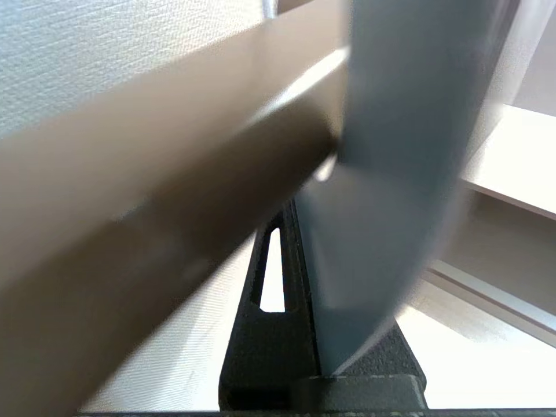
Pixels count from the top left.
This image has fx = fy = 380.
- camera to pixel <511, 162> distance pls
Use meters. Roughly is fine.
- approximately 1.00 meters
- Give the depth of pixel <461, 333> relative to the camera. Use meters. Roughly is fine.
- approximately 1.06 meters
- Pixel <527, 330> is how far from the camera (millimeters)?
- approximately 1041 millimeters
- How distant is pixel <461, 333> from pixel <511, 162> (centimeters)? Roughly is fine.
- approximately 48 centimeters
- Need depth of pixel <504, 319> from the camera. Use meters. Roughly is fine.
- approximately 1.07 meters
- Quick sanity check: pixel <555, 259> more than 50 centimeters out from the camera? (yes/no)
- yes
